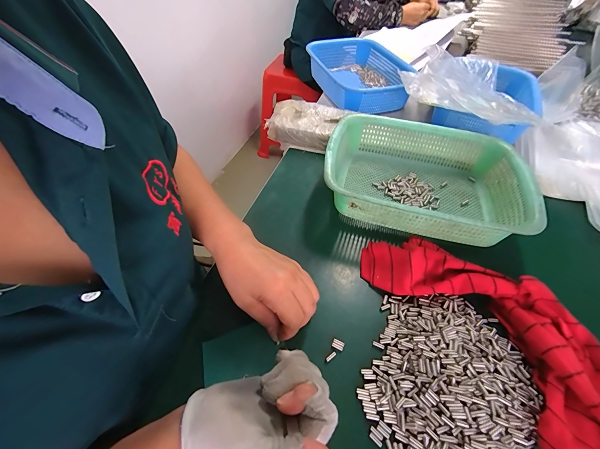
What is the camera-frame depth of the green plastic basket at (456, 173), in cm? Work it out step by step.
Edge pixels: (323, 161), (545, 203)
Actual span across the line of sight ≈ 36.1 cm
Span in pixels = sqrt((545 - 323)^2 + (203 - 161)^2) = 226 px
Focal length ≈ 280 px
Depth = focal length * actual span / span in pixels = 280 * 36.1 / 226 = 44.7 cm
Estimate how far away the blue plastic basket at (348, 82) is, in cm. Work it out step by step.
Edge pixels: (305, 50), (414, 70)
Actual span across the line of sight ≈ 27.9 cm
Span in pixels = sqrt((414 - 305)^2 + (70 - 50)^2) = 111 px
Depth = focal length * actual span / span in pixels = 280 * 27.9 / 111 = 70.4 cm
